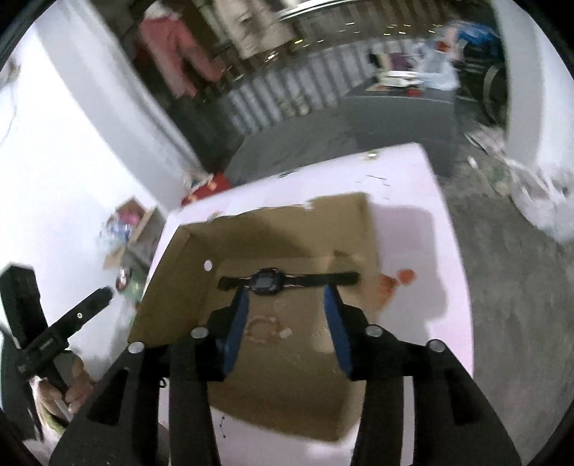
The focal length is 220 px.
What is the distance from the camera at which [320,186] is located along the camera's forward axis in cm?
42.1

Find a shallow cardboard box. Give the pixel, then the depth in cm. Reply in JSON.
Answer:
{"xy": [172, 287], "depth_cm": 32.4}

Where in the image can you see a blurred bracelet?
[264, 328]

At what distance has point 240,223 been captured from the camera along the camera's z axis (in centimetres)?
30.6

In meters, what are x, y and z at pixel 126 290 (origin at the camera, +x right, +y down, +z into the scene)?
(-0.958, 0.315, 1.062)

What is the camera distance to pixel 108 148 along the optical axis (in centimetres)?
86.4

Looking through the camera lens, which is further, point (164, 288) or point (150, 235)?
point (150, 235)

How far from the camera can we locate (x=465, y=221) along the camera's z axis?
67.2 centimetres

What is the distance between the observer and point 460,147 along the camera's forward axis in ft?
2.854

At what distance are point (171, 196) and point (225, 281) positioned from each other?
3.830ft

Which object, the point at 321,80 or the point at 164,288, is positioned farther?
the point at 321,80

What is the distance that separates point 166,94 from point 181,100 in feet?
1.399

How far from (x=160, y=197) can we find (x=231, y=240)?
1142 mm

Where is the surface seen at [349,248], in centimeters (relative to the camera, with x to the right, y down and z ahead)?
(8.8, 1.3, 29.0)

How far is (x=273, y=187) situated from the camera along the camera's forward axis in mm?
488

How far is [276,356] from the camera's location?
0.851 feet

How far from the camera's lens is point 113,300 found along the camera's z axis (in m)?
1.231

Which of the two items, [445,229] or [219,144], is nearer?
[445,229]

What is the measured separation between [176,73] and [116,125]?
658mm

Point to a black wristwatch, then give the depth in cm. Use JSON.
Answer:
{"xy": [267, 281], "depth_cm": 32.2}
